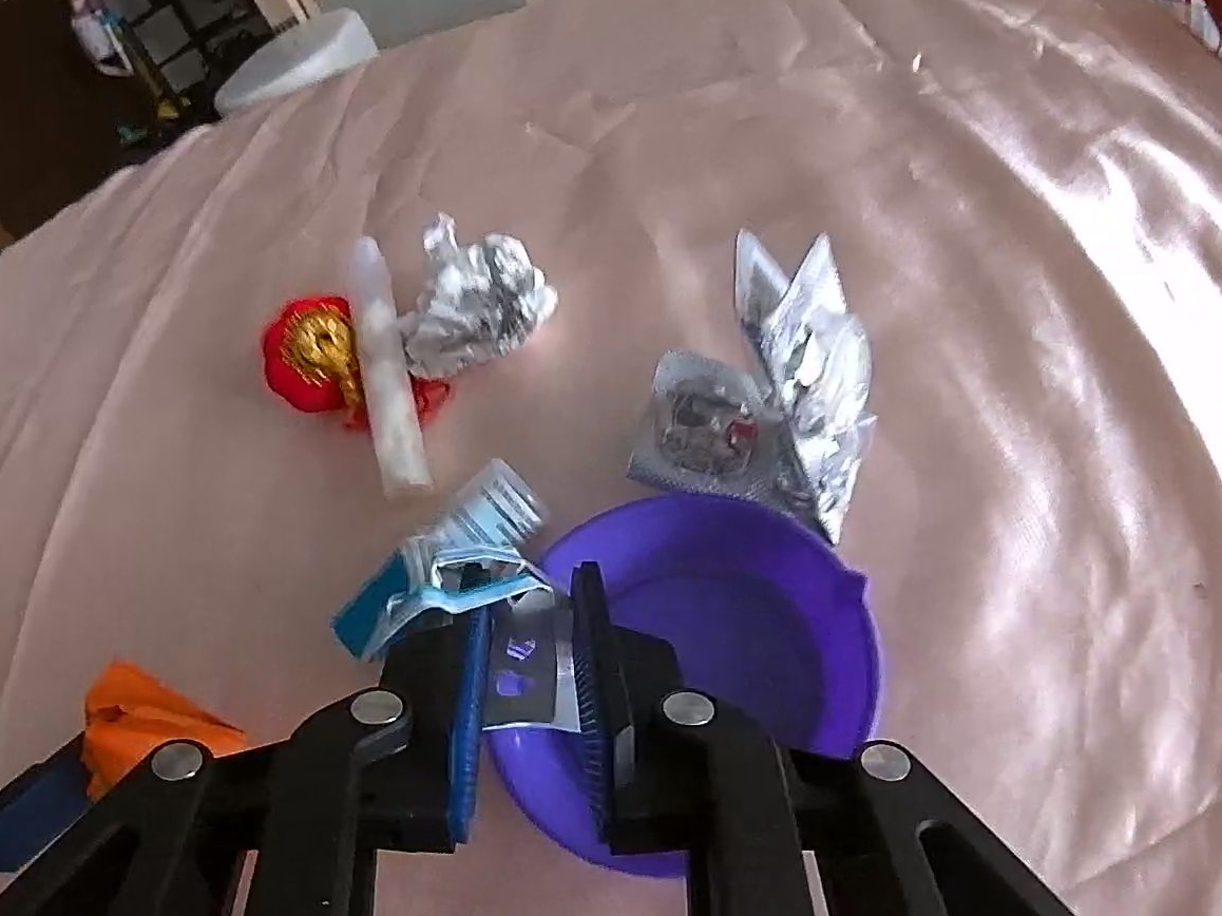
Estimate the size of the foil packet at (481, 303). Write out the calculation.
Actual size ≈ 3.8 cm
Endpoints: (464, 368), (501, 234)
Size in pixels = √((501 - 464)² + (368 - 234)²) = 139 px
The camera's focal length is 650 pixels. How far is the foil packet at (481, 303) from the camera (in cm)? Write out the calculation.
Distance = focal length × actual size / size in pixels = 650 × 3.8 / 139 = 17.8 cm
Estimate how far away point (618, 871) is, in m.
0.098
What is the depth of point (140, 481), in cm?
21.5
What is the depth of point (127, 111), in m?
1.773
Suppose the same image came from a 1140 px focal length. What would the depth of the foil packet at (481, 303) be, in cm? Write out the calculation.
Distance = focal length × actual size / size in pixels = 1140 × 3.8 / 139 = 31.2 cm
